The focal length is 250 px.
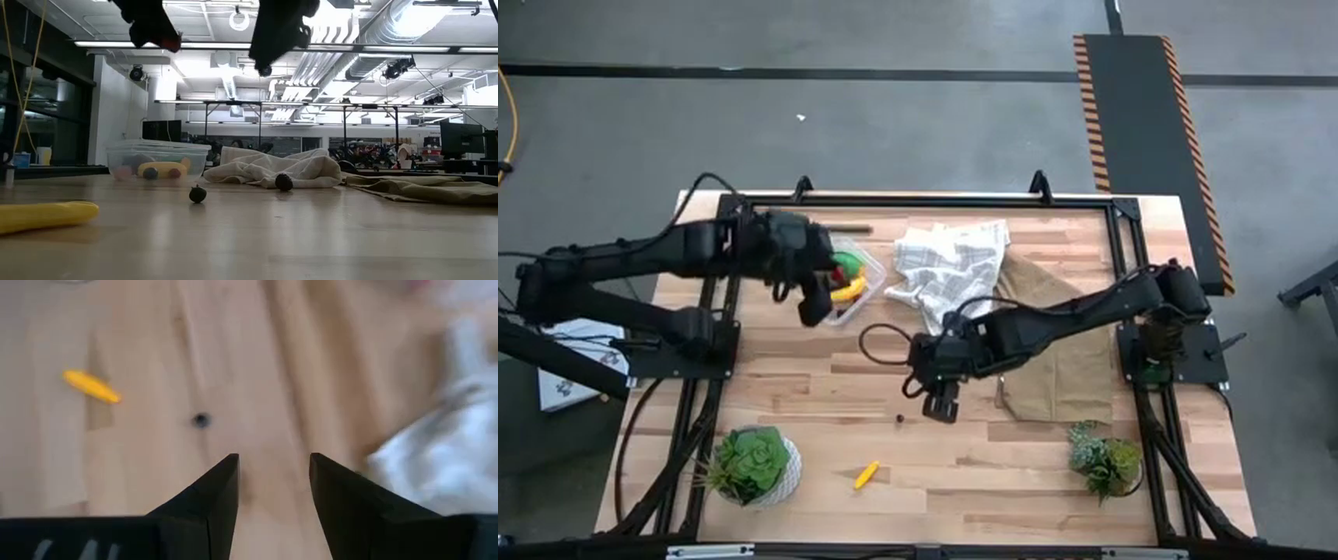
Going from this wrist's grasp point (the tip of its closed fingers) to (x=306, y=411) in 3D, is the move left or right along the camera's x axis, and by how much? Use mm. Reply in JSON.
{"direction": "right", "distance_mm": 43}

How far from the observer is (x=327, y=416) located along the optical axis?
0.256 m

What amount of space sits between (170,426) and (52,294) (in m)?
0.208

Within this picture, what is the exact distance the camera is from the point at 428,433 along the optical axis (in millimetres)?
240

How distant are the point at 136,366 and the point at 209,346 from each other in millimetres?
81

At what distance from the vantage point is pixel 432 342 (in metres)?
0.260

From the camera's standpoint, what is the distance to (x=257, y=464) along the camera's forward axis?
250mm

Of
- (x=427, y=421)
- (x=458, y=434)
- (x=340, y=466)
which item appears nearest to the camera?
(x=340, y=466)

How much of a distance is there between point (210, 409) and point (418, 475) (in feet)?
0.692

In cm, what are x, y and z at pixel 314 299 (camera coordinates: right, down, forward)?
(6.6, -13.2, 27.4)

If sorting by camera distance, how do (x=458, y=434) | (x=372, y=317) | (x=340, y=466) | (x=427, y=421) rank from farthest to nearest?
(x=372, y=317) → (x=427, y=421) → (x=458, y=434) → (x=340, y=466)

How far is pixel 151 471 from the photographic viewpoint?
25.1cm

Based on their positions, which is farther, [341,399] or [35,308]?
[35,308]

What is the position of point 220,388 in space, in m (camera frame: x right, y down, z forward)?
(-0.035, -0.033, 0.263)

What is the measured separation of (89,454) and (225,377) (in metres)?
0.160

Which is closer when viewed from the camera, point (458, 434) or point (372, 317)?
point (458, 434)

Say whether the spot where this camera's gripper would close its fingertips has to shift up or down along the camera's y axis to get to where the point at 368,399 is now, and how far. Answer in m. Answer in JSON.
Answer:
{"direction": "up", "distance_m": 0.039}

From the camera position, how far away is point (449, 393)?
0.237 metres

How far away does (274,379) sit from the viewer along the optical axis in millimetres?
263

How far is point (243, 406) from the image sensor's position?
0.260m

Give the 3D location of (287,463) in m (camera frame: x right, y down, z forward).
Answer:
(0.033, 0.042, 0.250)

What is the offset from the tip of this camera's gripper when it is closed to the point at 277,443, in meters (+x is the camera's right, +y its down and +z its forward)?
(0.013, 0.004, 0.144)

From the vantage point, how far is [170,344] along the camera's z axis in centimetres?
27.2

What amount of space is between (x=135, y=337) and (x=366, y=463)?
0.277 metres

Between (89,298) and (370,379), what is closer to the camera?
(370,379)

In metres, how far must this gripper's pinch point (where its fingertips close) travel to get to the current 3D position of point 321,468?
0.025

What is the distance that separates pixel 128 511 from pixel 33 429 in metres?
0.136
